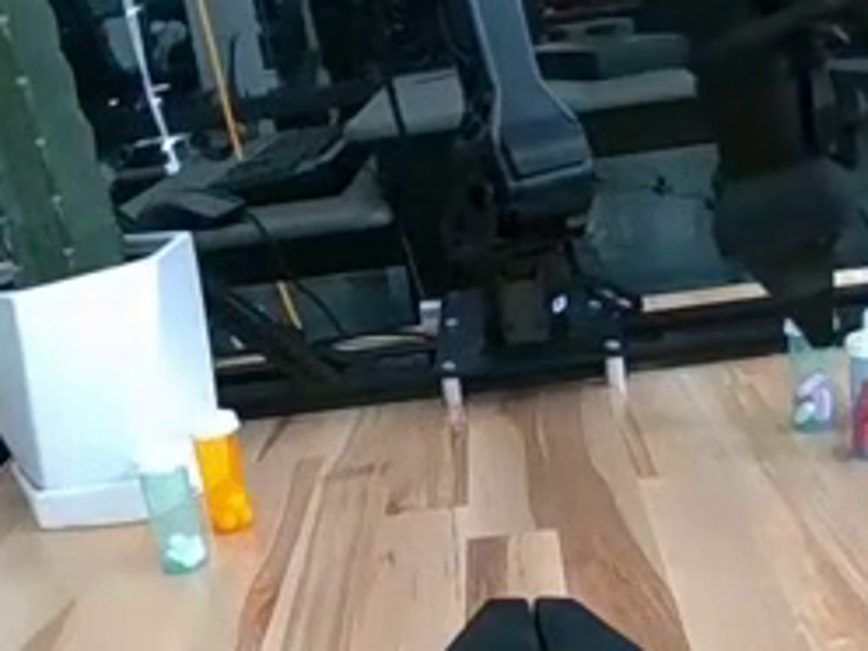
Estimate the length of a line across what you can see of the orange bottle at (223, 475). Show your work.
True size ≈ 6.1 cm
Edge pixels: (211, 415), (234, 528)
Apparent size = √((234 − 211)² + (528 − 415)²) = 115 px
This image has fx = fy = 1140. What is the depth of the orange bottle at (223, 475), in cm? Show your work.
Distance from the camera = focal length × true size ÷ apparent size = 1140 × 6.1 ÷ 115 = 60.5 cm
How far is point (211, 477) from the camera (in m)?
0.589
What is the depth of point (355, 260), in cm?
111.9
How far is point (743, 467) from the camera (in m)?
0.579
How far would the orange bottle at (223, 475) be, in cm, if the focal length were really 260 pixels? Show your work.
Distance from the camera = focal length × true size ÷ apparent size = 260 × 6.1 ÷ 115 = 13.8 cm
